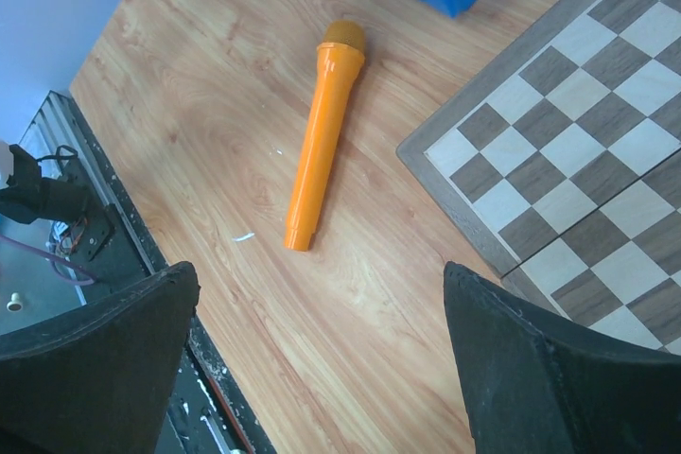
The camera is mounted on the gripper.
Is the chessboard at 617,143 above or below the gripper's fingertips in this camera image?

Above

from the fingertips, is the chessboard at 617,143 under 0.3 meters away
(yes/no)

Yes

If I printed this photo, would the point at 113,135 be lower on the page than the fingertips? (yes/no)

No

